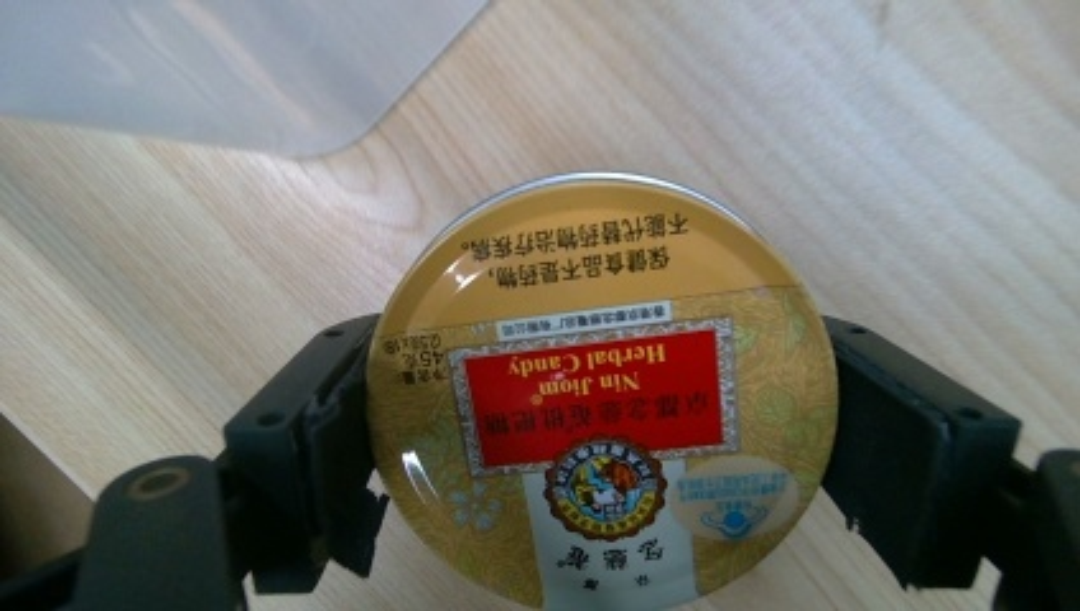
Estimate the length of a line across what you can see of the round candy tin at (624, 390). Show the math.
Actual size ≈ 6.0 cm
Endpoints: (370, 390), (834, 390)
Apparent size = 834 - 370 = 464 px
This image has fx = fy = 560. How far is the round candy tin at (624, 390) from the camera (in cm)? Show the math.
Distance from the camera = focal length * actual size / apparent size = 560 * 6.0 / 464 = 7.2 cm
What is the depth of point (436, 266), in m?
0.07
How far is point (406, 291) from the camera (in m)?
0.07
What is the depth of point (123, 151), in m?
0.13
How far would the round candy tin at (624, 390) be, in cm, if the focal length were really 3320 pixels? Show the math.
Distance from the camera = focal length * actual size / apparent size = 3320 * 6.0 / 464 = 42.9 cm
